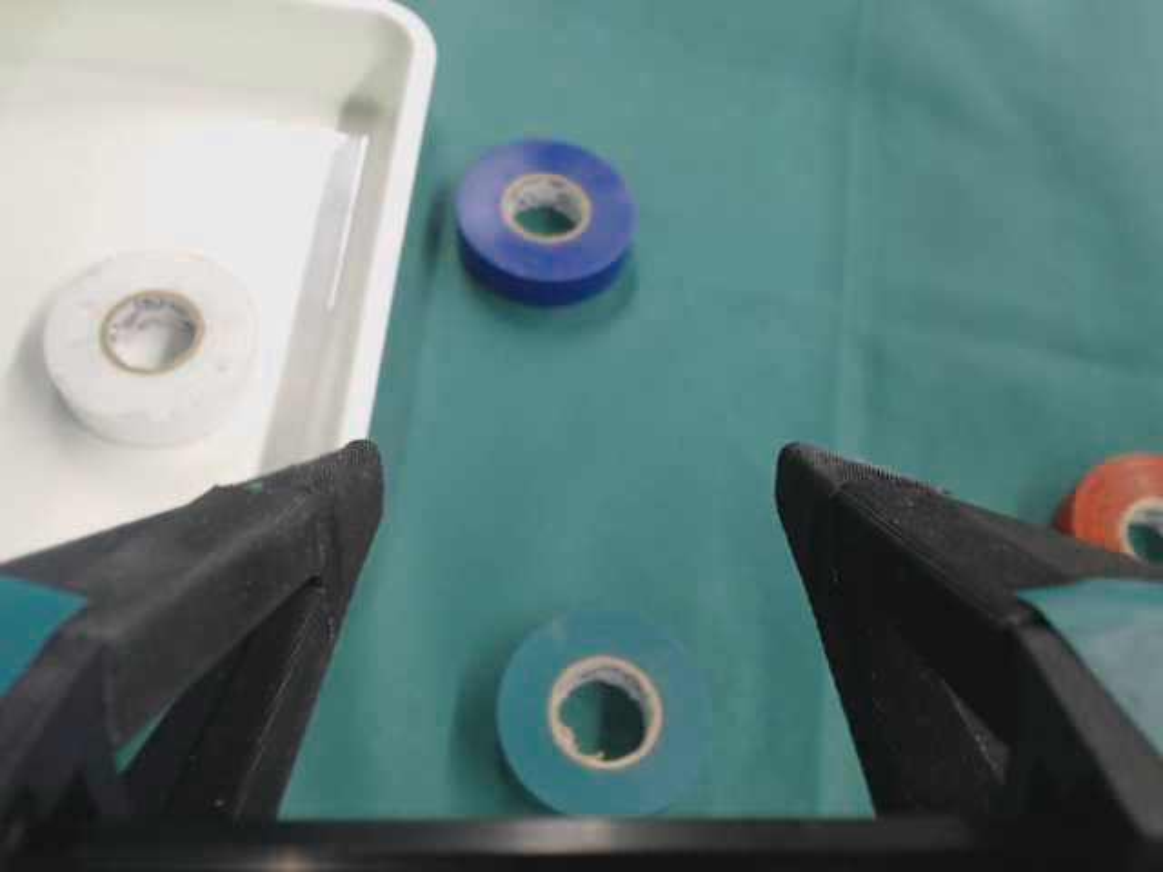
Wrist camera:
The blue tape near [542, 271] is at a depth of forty-six centimetres.
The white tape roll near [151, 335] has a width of seven centimetres.
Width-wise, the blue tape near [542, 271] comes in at seven centimetres.
